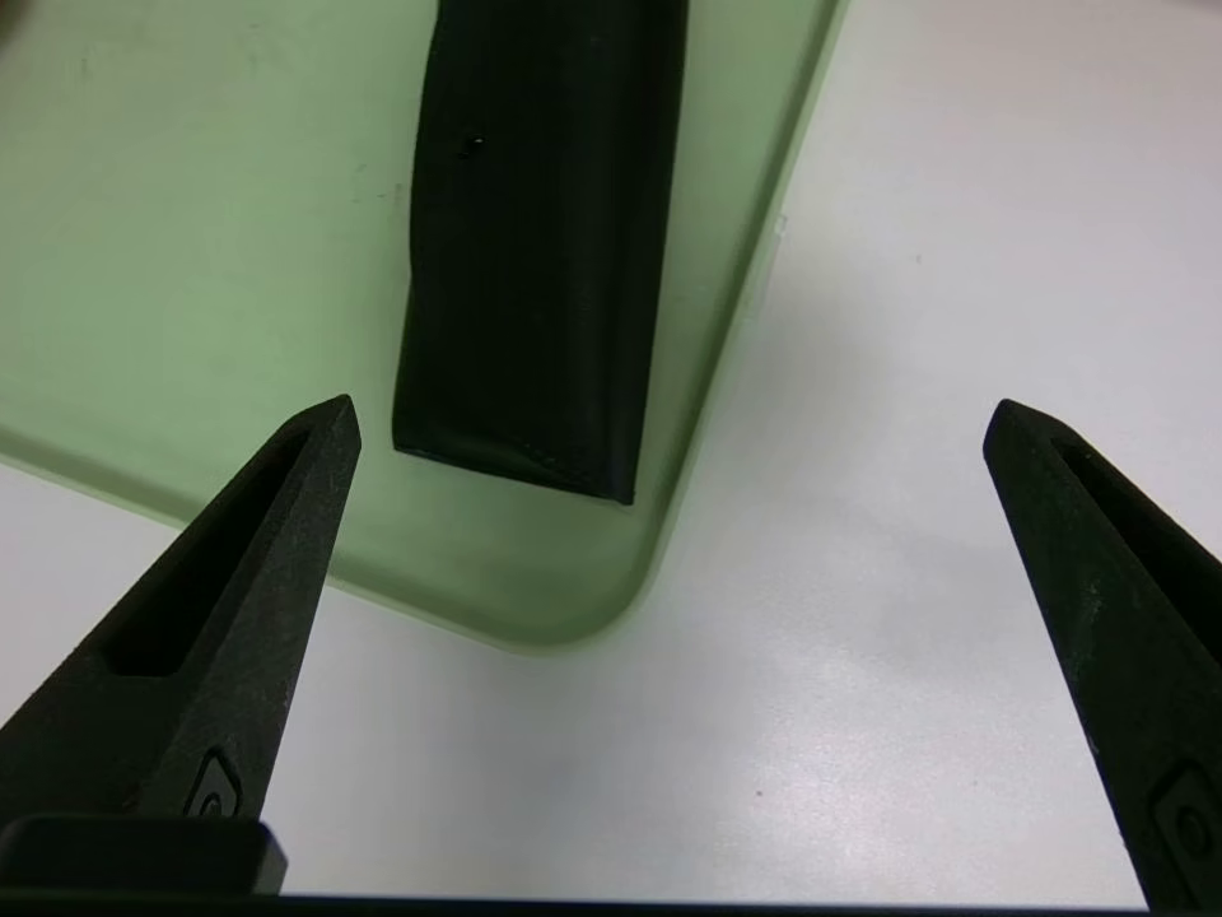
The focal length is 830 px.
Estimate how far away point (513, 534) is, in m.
0.242
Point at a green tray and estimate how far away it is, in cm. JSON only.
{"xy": [96, 218], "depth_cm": 25.7}
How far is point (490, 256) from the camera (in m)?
0.207
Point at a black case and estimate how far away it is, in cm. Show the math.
Pixel: (554, 71)
Endpoints: (411, 225), (662, 252)
Size in the image = √((662 - 411)² + (252 - 225)²) = 252 px
Real size ≈ 6.6 cm
Depth = focal length × real size / size in the image = 830 × 6.6 / 252 = 21.7 cm
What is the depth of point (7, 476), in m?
0.261
